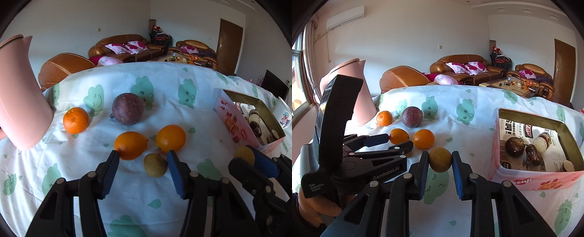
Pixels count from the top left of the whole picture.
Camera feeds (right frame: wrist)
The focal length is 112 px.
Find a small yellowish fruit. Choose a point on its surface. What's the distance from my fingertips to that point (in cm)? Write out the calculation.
Where the fingertips would meet: at (440, 156), depth: about 12.9 cm
Small yellowish fruit: at (440, 159), depth: about 10.6 cm
Forward = object depth - fingertip depth = 10.6 - 12.9 = -2.3 cm
Right of the fingertips: about 0.0 cm
Down from the fingertips: about -0.3 cm
Total distance = sqrt(forward^2 + right^2 + down^2) = sqrt((-2.3)^2 + 0.0^2 + (-0.3)^2) = 2.3 cm
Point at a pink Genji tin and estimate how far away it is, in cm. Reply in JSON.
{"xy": [498, 138], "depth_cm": 14.2}
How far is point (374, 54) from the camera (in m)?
1.561
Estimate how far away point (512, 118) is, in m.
0.210
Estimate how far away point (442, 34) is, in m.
2.134
